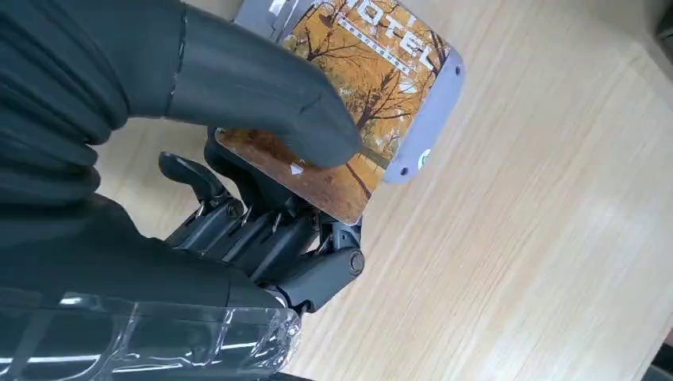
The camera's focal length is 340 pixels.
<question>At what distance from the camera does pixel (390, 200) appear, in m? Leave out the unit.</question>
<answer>0.229</answer>
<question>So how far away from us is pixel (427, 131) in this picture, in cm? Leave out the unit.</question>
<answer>20.3</answer>
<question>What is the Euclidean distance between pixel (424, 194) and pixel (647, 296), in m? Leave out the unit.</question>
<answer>0.325</answer>
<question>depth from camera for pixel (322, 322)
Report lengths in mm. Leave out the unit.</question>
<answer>232</answer>
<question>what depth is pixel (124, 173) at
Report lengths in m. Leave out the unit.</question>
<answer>0.170</answer>
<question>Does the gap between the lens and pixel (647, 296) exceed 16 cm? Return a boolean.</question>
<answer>True</answer>
